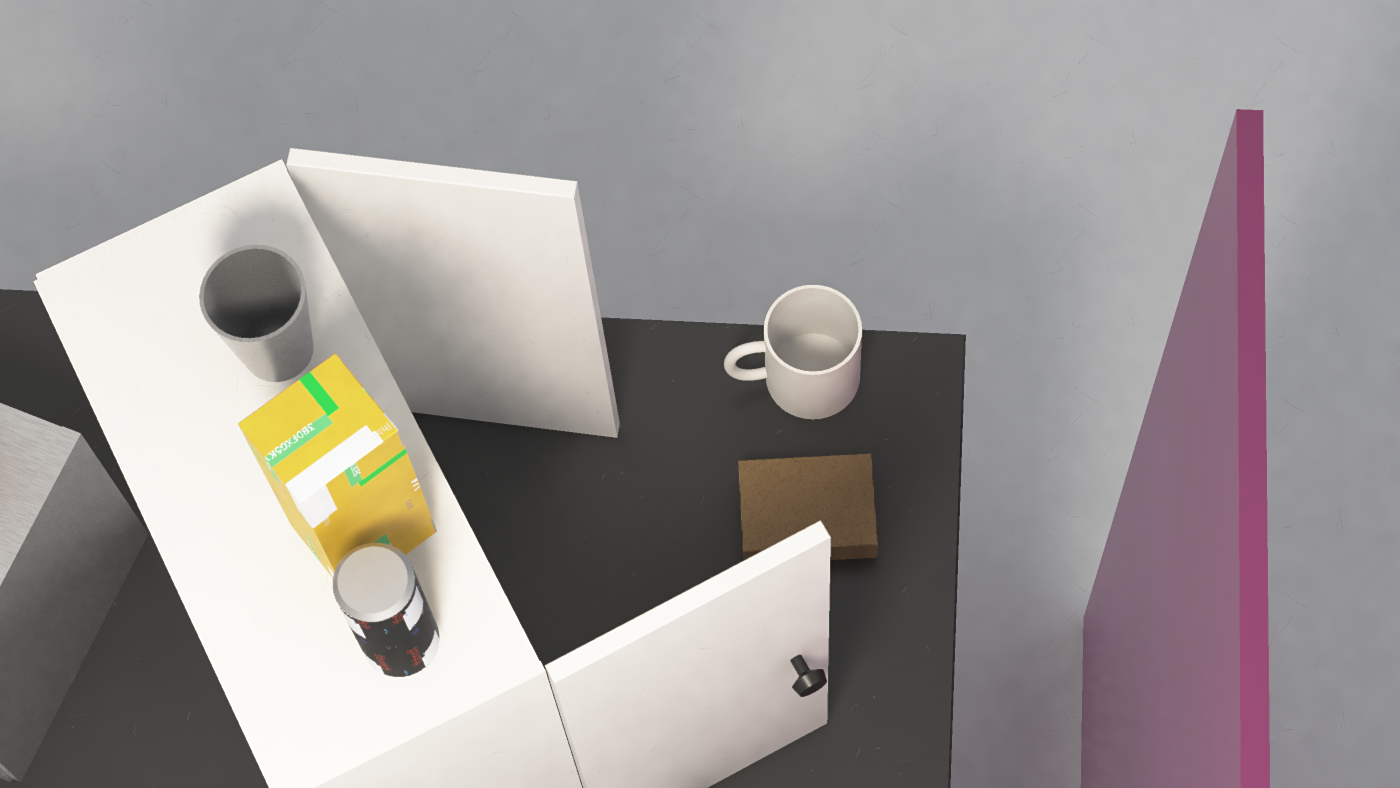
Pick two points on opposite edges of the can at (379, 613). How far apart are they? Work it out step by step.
Real size ≈ 5.2 cm
Endpoints: (350, 628), (422, 592)
Apparent size = √((422 − 350)² + (628 − 592)²) = 80 px
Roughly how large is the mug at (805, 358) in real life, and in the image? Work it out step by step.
Real size ≈ 10.9 cm
Endpoints: (772, 396), (853, 306)
Apparent size = √((853 − 772)² + (396 − 306)²) = 121 px
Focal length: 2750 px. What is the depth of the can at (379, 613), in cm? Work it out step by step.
Distance from the camera = focal length × real size / apparent size = 2750 × 5.2 / 80 = 178.8 cm
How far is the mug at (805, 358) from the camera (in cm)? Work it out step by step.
Distance from the camera = focal length × real size / apparent size = 2750 × 10.9 / 121 = 247.7 cm
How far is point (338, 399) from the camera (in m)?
1.739
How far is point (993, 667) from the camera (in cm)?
323.2
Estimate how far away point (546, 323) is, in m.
2.229
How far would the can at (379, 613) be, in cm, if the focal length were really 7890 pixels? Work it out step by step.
Distance from the camera = focal length × real size / apparent size = 7890 × 5.2 / 80 = 512.9 cm
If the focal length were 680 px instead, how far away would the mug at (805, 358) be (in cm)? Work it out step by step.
Distance from the camera = focal length × real size / apparent size = 680 × 10.9 / 121 = 61.3 cm
